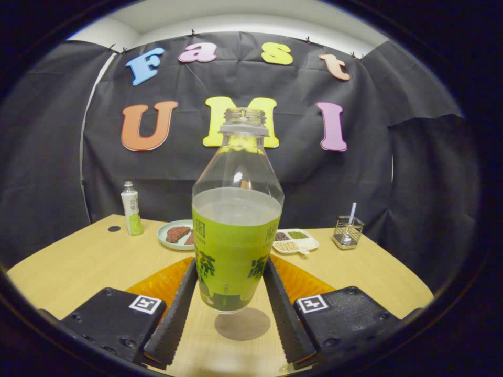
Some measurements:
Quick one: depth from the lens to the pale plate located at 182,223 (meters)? 0.599 meters
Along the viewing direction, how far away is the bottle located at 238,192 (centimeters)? 9.3 centimeters
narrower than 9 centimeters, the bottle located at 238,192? Yes
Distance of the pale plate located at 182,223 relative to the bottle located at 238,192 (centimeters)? 55.6 centimeters
